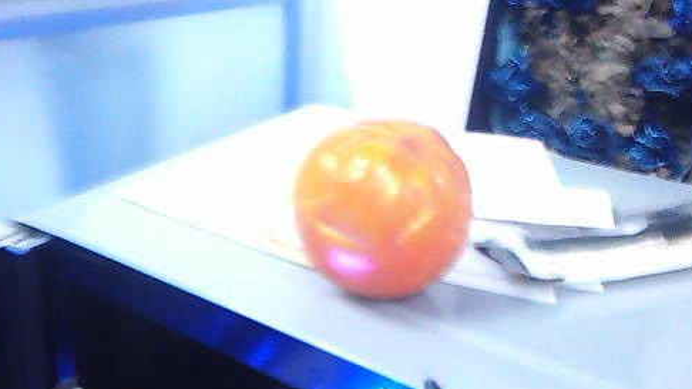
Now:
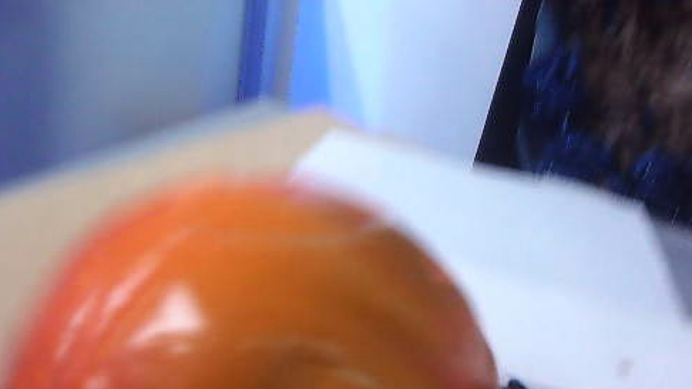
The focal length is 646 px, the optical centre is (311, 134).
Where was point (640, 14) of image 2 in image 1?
[569, 24]
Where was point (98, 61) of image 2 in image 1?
[184, 93]
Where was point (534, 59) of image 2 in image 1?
[498, 62]
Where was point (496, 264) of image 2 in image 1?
hidden
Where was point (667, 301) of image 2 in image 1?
[546, 182]
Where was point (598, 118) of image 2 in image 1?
[547, 100]
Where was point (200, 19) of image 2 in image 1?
[251, 56]
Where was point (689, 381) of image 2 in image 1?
[543, 209]
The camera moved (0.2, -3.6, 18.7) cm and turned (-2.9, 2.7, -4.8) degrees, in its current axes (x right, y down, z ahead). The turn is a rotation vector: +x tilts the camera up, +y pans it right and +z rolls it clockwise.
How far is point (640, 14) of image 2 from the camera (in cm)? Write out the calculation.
In image 1: (569, 24)
Lens distortion: small
Without the rotation = (569, 24) rotated by (2.9, -2.7, 4.8) degrees = (546, 13)
Parallax in x = 546 − 640 = -94 px
Pixels from centre = 546 − 311 = 235 px
Depth = (focal length × move right − pixels from centre × move ahead) / parallax = (646 × 0.2 − 235 × 18.7) / (-94) = (129.2 − 4394.5) / (-94) = -4265.3 / (-94) = 45.4 cm
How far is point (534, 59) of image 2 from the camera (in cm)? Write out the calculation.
In image 1: (498, 62)
Lens distortion: small
Without the rotation = (498, 62) rotated by (2.9, -2.7, 4.8) degrees = (473, 44)
Parallax in x = 473 − 534 = -61 px
Pixels from centre = 473 − 311 = 162 px
Depth = (focal length × move right − pixels from centre × move ahead) / parallax = (646 × 0.2 − 162 × 18.7) / (-61) = (129.2 − 3029.4) / (-61) = -2900.2 / (-61) = 47.5 cm
